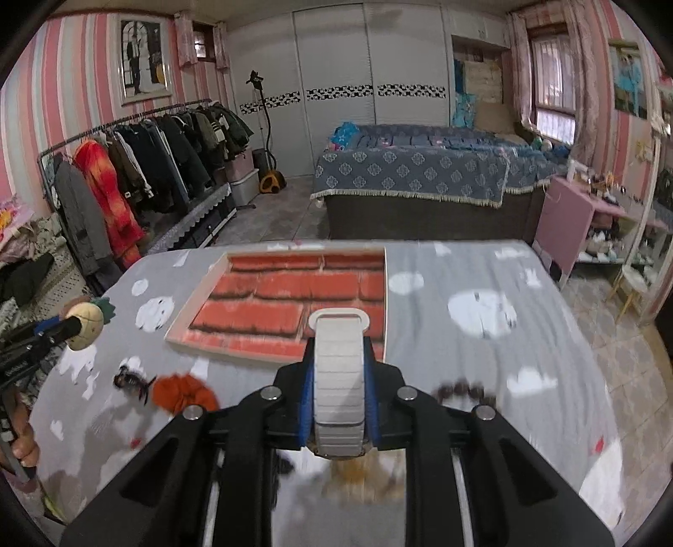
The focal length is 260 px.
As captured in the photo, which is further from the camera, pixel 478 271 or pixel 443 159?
pixel 443 159

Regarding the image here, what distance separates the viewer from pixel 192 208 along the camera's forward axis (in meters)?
1.95

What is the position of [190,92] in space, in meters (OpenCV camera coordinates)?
(-1.649, -2.061, 2.004)

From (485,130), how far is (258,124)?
311.6 centimetres

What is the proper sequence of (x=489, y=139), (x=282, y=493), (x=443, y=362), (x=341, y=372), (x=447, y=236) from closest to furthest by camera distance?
(x=341, y=372), (x=282, y=493), (x=443, y=362), (x=447, y=236), (x=489, y=139)

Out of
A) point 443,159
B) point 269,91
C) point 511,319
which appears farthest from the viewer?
point 269,91

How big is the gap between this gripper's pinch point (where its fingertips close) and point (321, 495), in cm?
18.4

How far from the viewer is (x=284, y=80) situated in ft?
8.74

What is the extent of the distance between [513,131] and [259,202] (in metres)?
3.49

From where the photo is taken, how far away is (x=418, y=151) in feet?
4.58

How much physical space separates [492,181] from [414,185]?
0.55 m

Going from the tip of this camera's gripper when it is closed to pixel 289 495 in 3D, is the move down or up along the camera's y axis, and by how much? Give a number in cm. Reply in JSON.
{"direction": "down", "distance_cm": 17.9}

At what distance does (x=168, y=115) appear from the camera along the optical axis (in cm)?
137.4

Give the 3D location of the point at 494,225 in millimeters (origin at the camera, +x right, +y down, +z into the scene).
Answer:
(1120, -365, 1590)

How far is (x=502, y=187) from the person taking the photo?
1.40 m

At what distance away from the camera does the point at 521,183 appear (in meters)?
1.35

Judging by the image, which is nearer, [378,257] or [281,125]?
[378,257]

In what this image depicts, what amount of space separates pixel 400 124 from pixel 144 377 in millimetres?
3529

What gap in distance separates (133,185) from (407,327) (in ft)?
5.31

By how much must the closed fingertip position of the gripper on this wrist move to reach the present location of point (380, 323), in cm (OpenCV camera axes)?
(5.8, 3.0, 22.6)

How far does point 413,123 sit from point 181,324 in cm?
348.7

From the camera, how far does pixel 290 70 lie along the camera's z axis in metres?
2.56

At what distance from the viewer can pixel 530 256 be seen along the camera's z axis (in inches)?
16.28

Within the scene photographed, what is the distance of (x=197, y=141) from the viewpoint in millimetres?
1673

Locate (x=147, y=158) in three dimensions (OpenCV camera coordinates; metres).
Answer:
(-1.231, -0.760, 1.215)

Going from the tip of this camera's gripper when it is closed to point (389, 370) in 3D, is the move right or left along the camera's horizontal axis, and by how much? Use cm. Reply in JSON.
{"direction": "right", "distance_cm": 1.9}

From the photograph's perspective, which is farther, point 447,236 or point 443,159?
point 447,236
